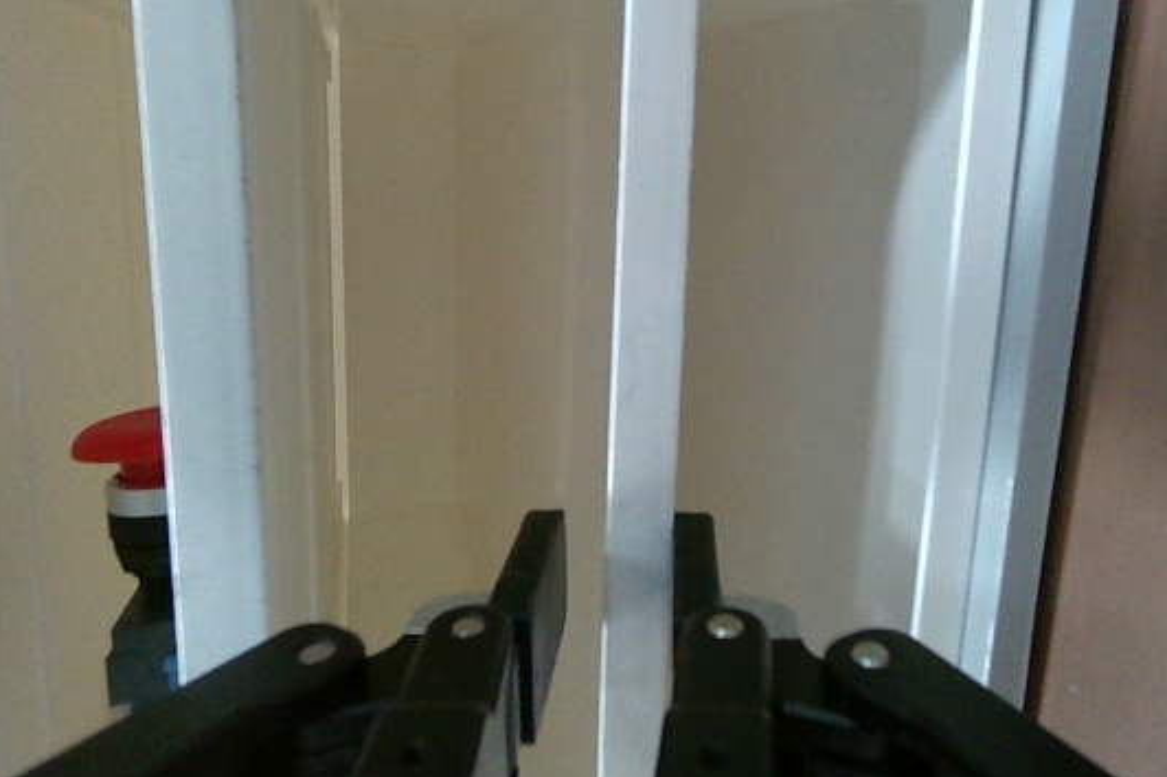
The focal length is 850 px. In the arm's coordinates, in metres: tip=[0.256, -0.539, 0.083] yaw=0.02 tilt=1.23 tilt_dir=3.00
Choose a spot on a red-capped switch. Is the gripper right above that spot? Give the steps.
Red-capped switch: pixel (117, 444)
Spot straight below the gripper: (889, 556)
Gap right in the image ≈ -0.029 m
Gap up in the image ≈ 0.031 m
Image right, in the arm's axes = (cos(yaw), sin(yaw)) = (cos(0.02), sin(0.02)) = (1.000, 0.020)
Image up, in the arm's axes = (-sin(yaw), cos(yaw)) = (-0.020, 1.000)
Move = gap right * image right + gap up * image up = -0.029 * (1.000, 0.020) + 0.031 * (-0.020, 1.000) = (-0.030, 0.030) m
Target = tip + move = (0.256, -0.539) + (-0.030, 0.030) = (0.226, -0.509) m
Distance to move = sqrt((-0.030)^2 + 0.030^2) = 0.042 m
Lined up (within 0.02 m)? 0.042 >= 0.02, so no
